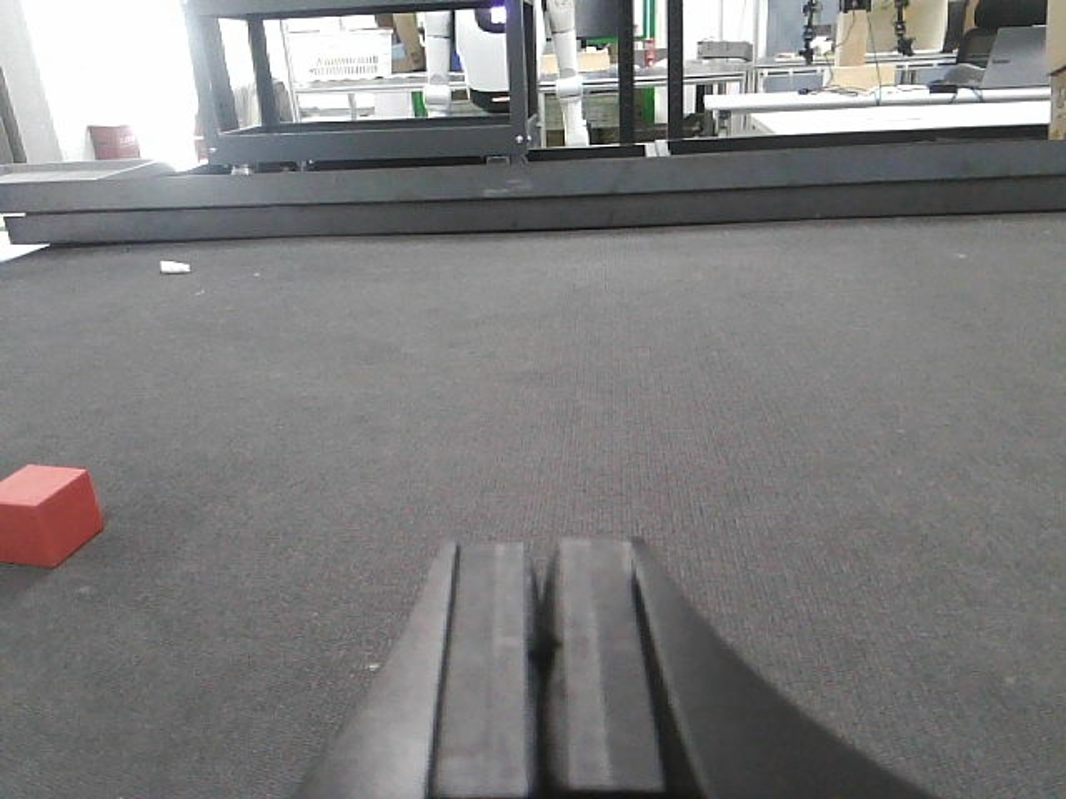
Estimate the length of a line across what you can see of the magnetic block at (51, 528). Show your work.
Actual size: about 4.9 cm
Edges: (51, 466), (51, 566)
Size in the image = 566 - 466 = 100 px
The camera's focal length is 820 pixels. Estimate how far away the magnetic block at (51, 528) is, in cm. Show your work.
Depth = focal length * actual size / size in the image = 820 * 4.9 / 100 = 40.2 cm
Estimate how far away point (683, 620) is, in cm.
9.6
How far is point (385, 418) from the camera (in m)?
0.522
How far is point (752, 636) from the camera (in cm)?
31.8
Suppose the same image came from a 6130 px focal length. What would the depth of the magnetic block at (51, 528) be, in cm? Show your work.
Depth = focal length * actual size / size in the image = 6130 * 4.9 / 100 = 300.4 cm
